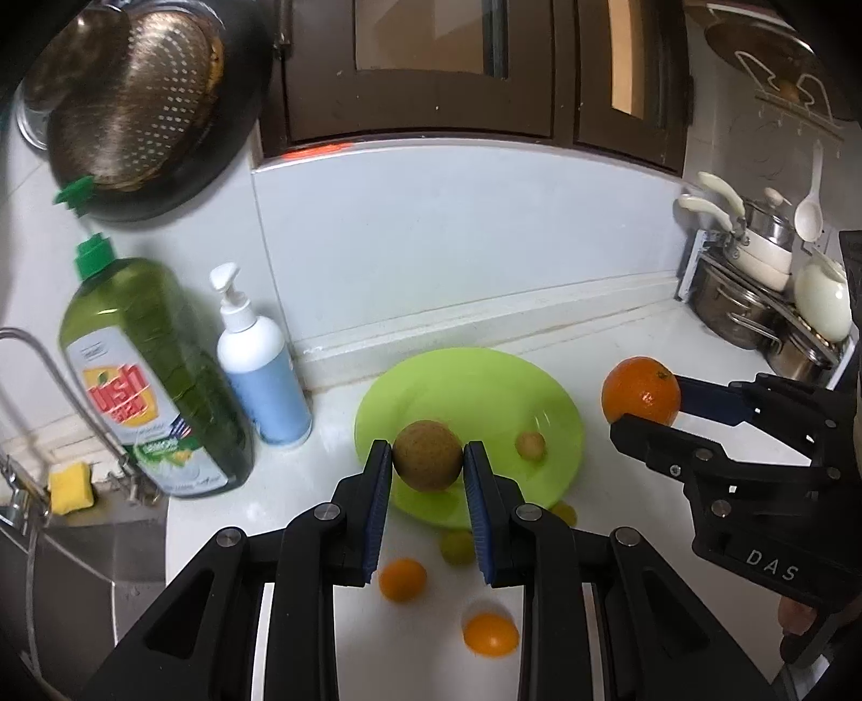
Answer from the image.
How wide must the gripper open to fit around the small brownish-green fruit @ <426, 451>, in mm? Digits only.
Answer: 25
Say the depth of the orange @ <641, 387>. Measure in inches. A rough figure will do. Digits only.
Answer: 5
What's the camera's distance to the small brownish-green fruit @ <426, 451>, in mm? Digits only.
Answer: 113
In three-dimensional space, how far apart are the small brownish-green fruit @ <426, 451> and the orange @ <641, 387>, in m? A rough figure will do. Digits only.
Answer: 0.10
